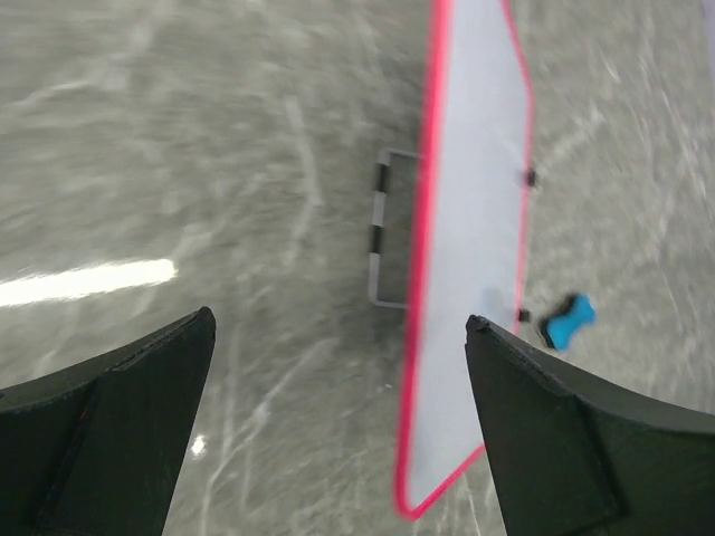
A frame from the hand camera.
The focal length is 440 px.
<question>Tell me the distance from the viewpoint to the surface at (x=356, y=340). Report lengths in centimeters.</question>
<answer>41.0 cm</answer>
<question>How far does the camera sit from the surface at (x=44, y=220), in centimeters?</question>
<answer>32.4 cm</answer>
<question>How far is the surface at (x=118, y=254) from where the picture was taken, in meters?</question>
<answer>0.341 m</answer>
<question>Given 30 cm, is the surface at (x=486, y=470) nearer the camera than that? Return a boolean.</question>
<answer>False</answer>
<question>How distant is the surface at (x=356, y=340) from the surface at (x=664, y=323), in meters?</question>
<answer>0.435 m</answer>
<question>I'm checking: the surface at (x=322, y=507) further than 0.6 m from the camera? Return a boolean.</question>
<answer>False</answer>
